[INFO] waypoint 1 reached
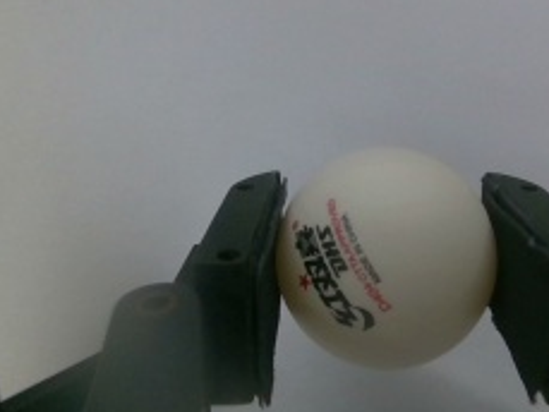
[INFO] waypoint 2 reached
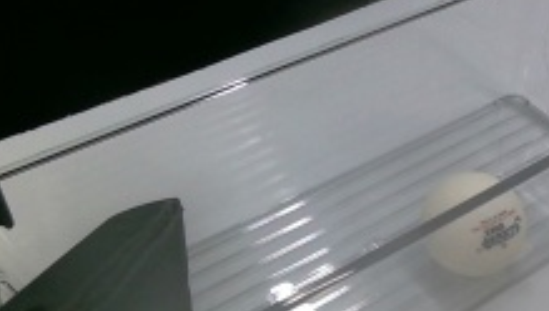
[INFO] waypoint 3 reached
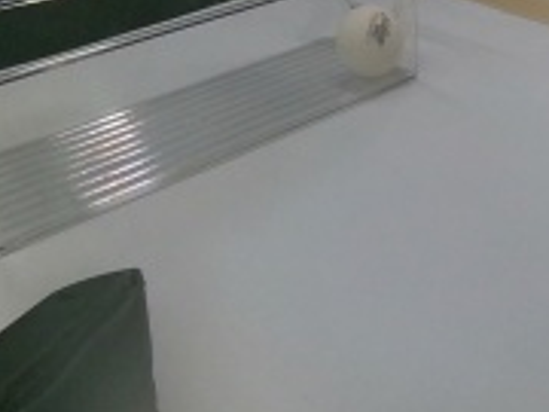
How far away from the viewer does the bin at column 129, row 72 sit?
About 30.1 cm
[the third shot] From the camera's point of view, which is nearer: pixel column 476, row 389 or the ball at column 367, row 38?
Pixel column 476, row 389
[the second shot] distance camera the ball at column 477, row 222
About 15.4 cm
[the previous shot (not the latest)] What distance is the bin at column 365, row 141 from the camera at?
About 26.5 cm
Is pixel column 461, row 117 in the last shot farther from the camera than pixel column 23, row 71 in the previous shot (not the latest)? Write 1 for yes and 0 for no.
0
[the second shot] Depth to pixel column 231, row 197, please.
About 24.7 cm
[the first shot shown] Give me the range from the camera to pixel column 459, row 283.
About 7.3 cm
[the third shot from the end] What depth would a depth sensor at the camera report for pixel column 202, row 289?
About 7.4 cm
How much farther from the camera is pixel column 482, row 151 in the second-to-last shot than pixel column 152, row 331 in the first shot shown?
19.7 cm
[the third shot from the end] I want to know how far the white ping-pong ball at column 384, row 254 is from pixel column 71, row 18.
About 24.8 cm
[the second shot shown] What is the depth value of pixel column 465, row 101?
About 27.9 cm
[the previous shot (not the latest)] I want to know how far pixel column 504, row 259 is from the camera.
About 18.7 cm
